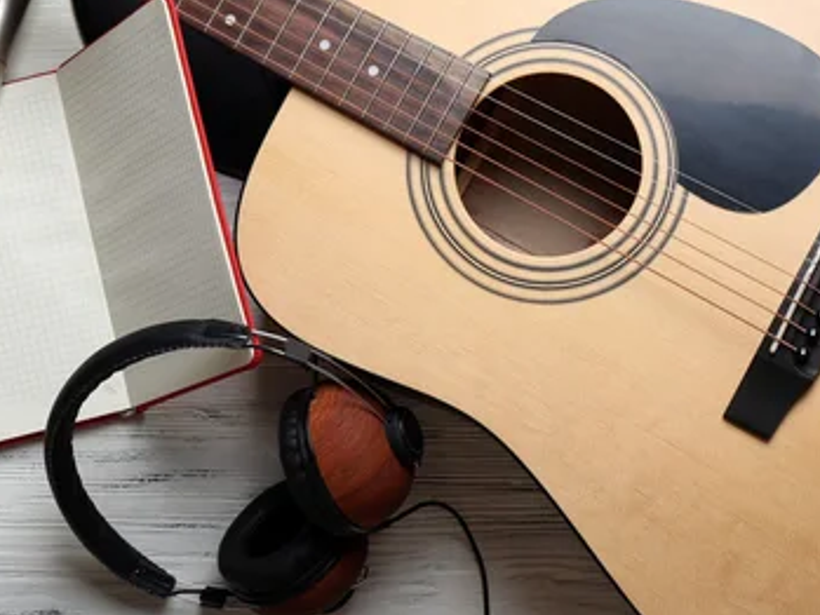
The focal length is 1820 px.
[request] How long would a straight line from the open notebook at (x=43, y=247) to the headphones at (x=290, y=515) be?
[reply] Around 24.1cm.
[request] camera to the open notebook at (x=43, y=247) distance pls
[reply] 113.0cm.
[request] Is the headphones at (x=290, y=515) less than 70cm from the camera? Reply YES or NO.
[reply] NO.
